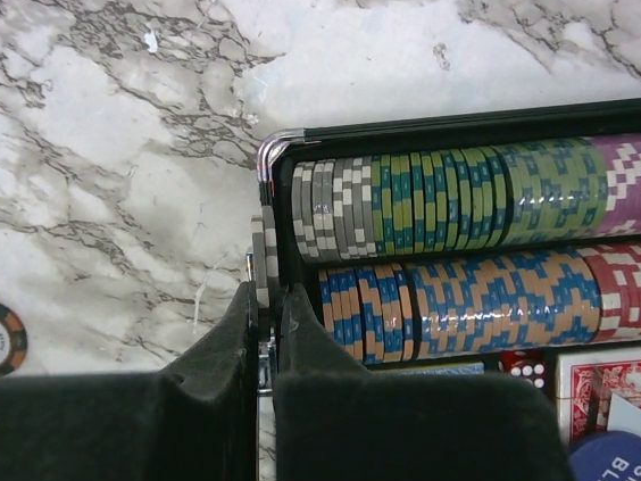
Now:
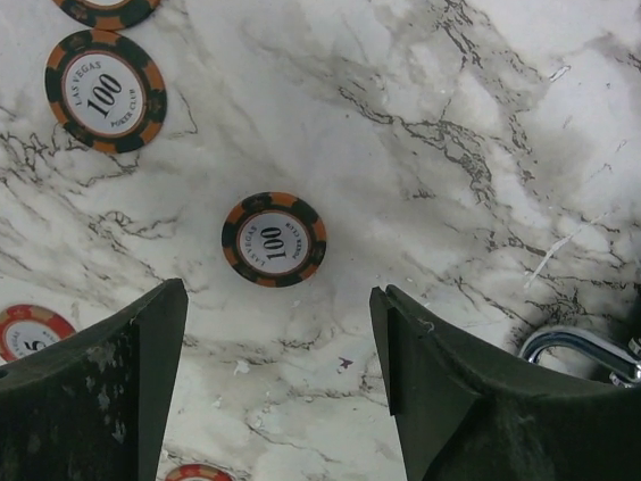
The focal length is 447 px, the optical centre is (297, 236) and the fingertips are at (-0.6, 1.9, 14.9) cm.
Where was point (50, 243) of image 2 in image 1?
out of view
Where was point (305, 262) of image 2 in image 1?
[11, 351]
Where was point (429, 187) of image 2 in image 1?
[82, 270]
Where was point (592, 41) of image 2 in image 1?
[142, 147]
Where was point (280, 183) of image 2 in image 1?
out of view
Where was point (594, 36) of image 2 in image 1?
[142, 143]
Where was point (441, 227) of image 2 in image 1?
[105, 299]
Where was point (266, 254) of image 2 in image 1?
out of view
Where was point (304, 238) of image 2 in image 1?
[4, 331]
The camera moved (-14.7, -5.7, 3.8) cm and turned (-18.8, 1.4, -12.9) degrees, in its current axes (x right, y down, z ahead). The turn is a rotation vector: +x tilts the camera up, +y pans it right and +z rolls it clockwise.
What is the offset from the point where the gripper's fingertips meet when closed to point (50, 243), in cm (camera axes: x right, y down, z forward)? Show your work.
Match in image 1: out of view, so can't triangulate
Estimated depth ~ 17.7 cm
Right of the camera = (x - centre x) * depth / focal length = (50 - 297) * 17.7 / 447 = -9.8 cm
Down from the camera = (y - centre y) * depth / focal length = (243 - 236) * 17.7 / 447 = 0.3 cm
Offset = (right, down, depth) - fingertips = (-9.8, 0.3, 17.7) - (-0.6, 1.9, 14.9) = (-9.2, -1.6, 2.8) cm
Between the fingers? no
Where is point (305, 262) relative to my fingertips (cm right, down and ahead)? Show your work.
Match in image 1: (11, 351)
Lens distortion: small
Without the rotation = (11, 351) rotated by (18.8, -1.4, 12.9) degrees = (-5, 135)
Shift in x = -5 - 305 = -310 px
Pixels from centre = -5 - 297 = -302 px
Depth = (focal length * move right - pixels from centre * move ahead) / shift = (447 * (-14.7) - (-302) * 3.8) / (-310) = (-6570.9 - (-1147.6)) / (-310) = -5423.3 / (-310) = 17.5 cm
Right of the camera = (x - centre x) * depth / focal length = (305 - 297) * 17.5 / 447 = 0.3 cm
Down from the camera = (y - centre y) * depth / focal length = (262 - 236) * 17.5 / 447 = 1.0 cm
Offset = (right, down, depth) - fingertips = (0.3, 1.0, 17.5) - (-0.6, 1.9, 14.9) = (0.9, -0.9, 2.6) cm
Between the fingers? no
